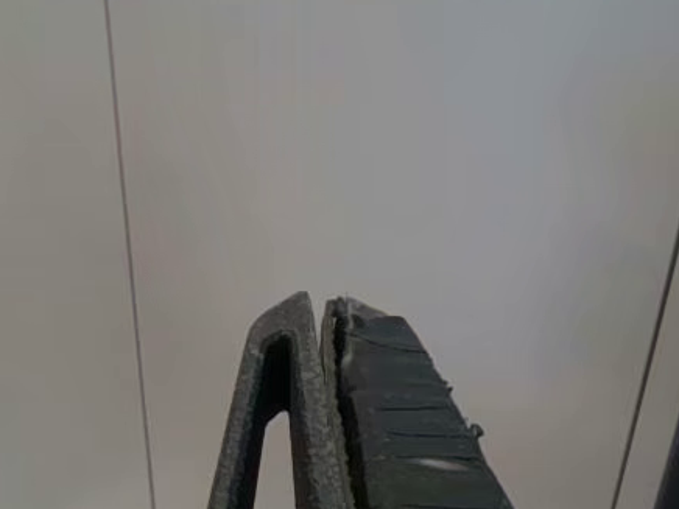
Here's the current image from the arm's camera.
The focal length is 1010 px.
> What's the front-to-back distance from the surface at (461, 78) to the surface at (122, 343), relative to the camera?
Around 7.2 inches.
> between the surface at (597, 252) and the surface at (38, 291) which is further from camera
The surface at (38, 291).
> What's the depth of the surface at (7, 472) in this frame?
Around 30.7 inches.
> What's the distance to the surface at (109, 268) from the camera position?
Around 24.5 inches.
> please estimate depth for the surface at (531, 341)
Around 19.9 inches.
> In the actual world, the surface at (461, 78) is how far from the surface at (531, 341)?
Around 5.3 inches.
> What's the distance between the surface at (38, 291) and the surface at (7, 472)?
Around 7.9 inches.
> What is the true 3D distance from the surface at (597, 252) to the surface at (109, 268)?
Around 12.0 inches.
